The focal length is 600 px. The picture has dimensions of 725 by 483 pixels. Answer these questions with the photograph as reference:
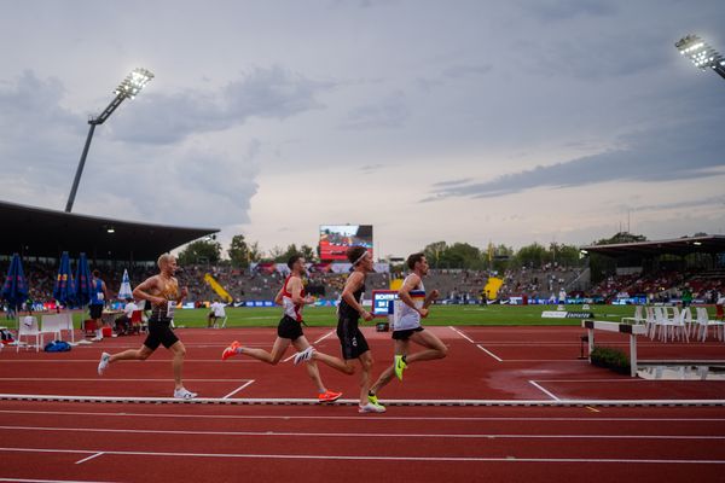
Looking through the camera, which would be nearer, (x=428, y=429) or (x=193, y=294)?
(x=428, y=429)

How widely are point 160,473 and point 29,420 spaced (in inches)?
141

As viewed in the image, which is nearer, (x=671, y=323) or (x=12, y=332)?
(x=671, y=323)

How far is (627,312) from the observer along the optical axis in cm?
4119

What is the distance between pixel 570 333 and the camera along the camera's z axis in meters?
24.2

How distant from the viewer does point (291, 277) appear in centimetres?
912

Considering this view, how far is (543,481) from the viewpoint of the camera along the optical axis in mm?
5430

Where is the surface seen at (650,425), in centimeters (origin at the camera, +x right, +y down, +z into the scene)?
(365, 234, 759)

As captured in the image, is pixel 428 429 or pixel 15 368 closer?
pixel 428 429

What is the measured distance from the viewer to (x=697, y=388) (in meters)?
10.5

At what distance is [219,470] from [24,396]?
5.95m

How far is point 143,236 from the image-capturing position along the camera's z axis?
248 feet

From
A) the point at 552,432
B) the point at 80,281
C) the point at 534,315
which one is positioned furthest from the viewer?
the point at 534,315

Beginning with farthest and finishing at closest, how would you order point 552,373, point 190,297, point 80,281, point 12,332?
point 190,297, point 12,332, point 80,281, point 552,373

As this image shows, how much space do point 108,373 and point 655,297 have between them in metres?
55.7

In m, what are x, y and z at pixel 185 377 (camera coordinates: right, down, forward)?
(-3.72, 2.86, 12.59)

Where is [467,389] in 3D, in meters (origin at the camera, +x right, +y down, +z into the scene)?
(1.88, 2.66, 10.78)

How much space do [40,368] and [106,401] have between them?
5.94 metres

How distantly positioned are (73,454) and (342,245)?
233ft

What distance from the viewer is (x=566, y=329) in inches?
1068

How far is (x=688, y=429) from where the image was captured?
7.36 meters

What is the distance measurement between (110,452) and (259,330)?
2183 cm

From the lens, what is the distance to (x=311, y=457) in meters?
6.26
